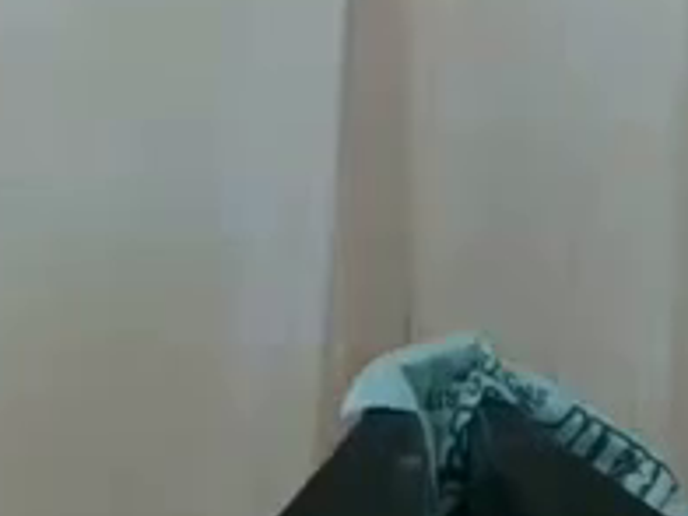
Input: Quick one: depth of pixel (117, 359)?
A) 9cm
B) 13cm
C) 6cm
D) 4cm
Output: B
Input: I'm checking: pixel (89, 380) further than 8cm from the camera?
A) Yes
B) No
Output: A
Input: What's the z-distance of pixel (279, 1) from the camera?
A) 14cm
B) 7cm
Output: A
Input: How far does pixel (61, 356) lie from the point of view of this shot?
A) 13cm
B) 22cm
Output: A
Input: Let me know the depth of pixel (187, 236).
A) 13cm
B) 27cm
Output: A
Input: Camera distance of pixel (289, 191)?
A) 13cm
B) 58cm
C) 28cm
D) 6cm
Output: A
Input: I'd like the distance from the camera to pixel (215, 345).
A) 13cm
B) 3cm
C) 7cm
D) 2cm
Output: A
